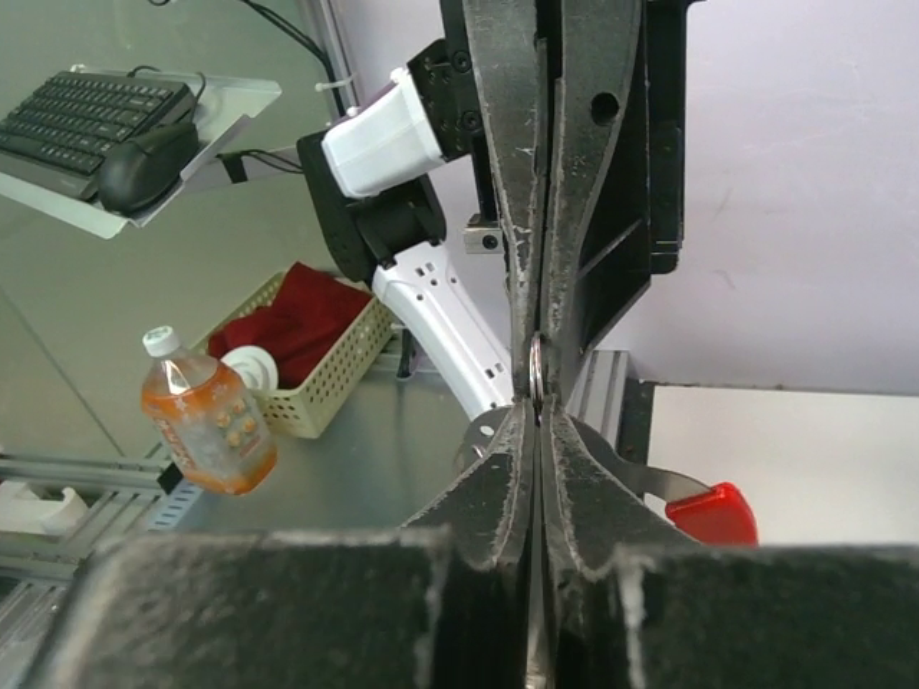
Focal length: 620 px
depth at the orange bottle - 0.62 meters.
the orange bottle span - 0.20 meters.
